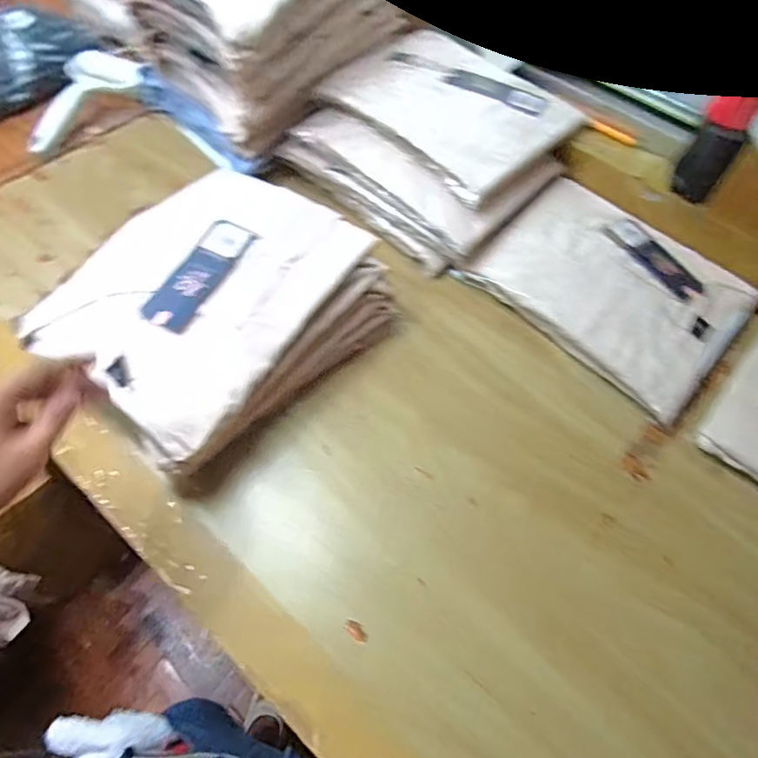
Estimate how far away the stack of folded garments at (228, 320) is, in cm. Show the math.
Endpoints: (111, 403), (359, 227)
Real size ~ 28.9 cm
Apparent size = sqrt((359 - 111)**2 + (403 - 227)**2) = 304 px
Focal length ~ 520 px
Distance = focal length * real size / apparent size = 520 * 28.9 / 304 = 49.4 cm
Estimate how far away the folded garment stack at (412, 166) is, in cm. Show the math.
Endpoints: (341, 68), (526, 206)
Real size ~ 27.5 cm
Apparent size = sqrt((526 - 341)**2 + (206 - 68)**2) = 231 px
Distance = focal length * real size / apparent size = 520 * 27.5 / 231 = 61.9 cm
